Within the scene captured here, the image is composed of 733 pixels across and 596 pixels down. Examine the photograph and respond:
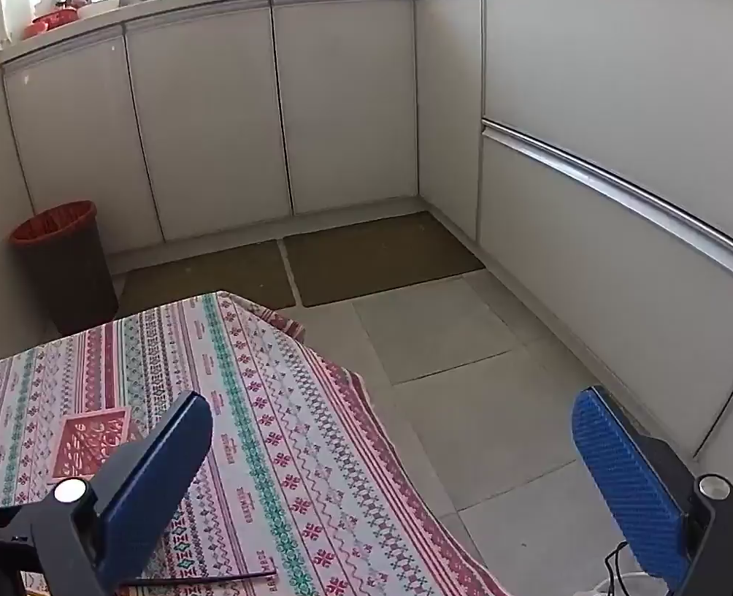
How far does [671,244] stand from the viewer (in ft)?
1.674

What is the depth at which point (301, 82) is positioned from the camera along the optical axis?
1130 millimetres

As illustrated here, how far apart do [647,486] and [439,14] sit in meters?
1.173

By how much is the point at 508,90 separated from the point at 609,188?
0.323 meters

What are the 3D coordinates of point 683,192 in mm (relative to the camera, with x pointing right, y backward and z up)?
(411, -467, 132)

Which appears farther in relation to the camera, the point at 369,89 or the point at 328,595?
the point at 369,89

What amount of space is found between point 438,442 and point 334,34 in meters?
1.043

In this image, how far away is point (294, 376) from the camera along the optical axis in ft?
1.718

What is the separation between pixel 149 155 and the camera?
1112mm

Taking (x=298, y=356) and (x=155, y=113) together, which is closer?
(x=298, y=356)

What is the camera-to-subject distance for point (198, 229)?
1.283 m

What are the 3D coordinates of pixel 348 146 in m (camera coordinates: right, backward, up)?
(-0.056, -1.275, 0.444)

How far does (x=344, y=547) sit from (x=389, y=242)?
1.071 m

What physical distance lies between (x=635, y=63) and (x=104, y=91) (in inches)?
47.87

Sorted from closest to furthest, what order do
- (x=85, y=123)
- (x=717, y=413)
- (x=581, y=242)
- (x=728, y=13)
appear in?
(x=728, y=13) → (x=717, y=413) → (x=581, y=242) → (x=85, y=123)

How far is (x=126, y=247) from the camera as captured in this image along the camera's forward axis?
1.240m

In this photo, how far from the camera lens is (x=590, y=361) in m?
0.808

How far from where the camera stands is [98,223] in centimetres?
116.7

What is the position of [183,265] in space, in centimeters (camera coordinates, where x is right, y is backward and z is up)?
(-56.2, -130.0, 9.3)

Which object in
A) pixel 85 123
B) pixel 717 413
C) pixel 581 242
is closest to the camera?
pixel 717 413

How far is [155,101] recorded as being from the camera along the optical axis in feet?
3.401

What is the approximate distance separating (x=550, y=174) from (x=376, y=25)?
709mm

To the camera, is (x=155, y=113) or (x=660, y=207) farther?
(x=155, y=113)
